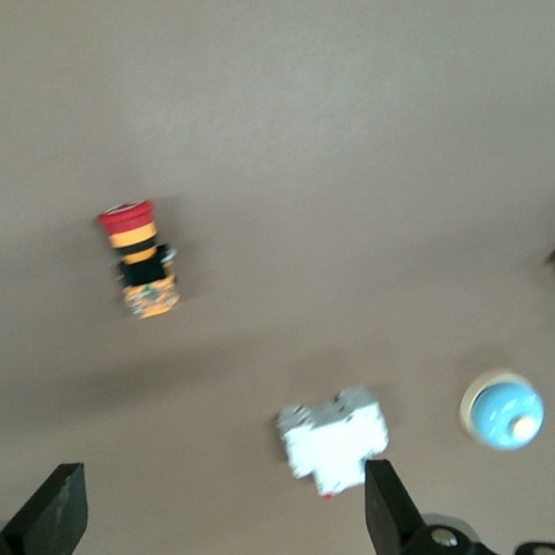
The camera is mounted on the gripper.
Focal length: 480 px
forward distance from fingertips along the gripper's axis to the white breaker: 19.9 centimeters
the white breaker left/right of gripper: Right
